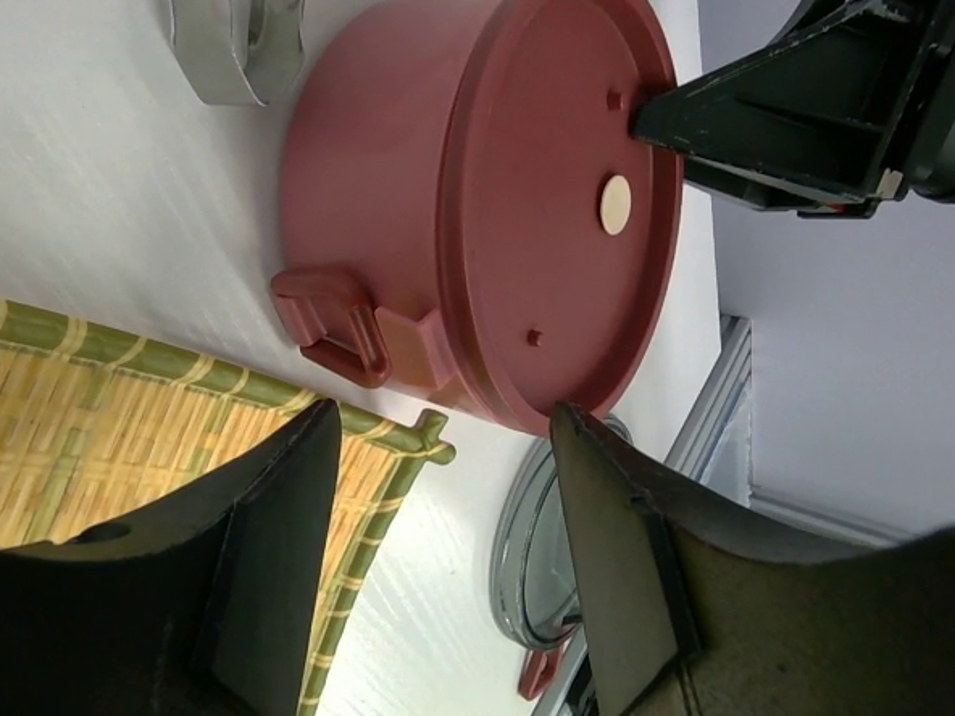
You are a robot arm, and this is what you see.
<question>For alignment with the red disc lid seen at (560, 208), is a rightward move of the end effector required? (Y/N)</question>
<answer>Y</answer>
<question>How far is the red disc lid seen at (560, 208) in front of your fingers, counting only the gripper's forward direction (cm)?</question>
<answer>I'd say 7.6 cm.</answer>
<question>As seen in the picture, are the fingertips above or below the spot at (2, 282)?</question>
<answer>In the picture, the fingertips are below the spot at (2, 282).</answer>
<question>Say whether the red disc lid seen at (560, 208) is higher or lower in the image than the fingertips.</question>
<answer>The red disc lid seen at (560, 208) is higher in the image.</answer>
